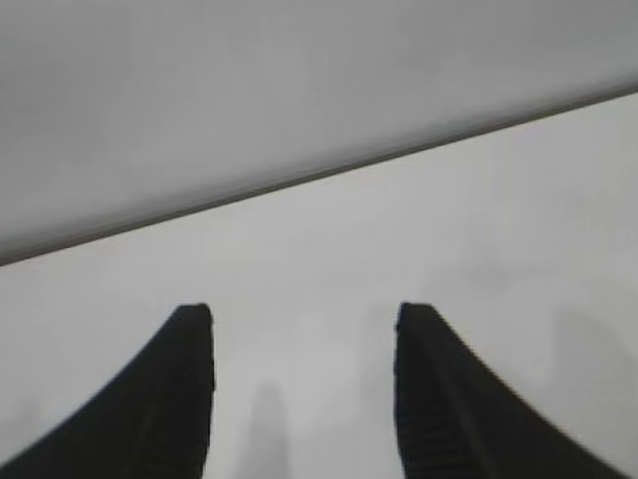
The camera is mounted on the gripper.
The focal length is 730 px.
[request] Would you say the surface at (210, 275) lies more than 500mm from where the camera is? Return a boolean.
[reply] false
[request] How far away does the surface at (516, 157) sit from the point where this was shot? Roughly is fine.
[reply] 313mm
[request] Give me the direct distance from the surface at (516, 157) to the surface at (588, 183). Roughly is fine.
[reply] 32mm
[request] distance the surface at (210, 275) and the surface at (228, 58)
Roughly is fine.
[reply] 82mm
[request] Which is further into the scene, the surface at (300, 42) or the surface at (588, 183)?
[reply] the surface at (588, 183)
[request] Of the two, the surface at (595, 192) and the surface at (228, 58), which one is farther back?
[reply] the surface at (595, 192)
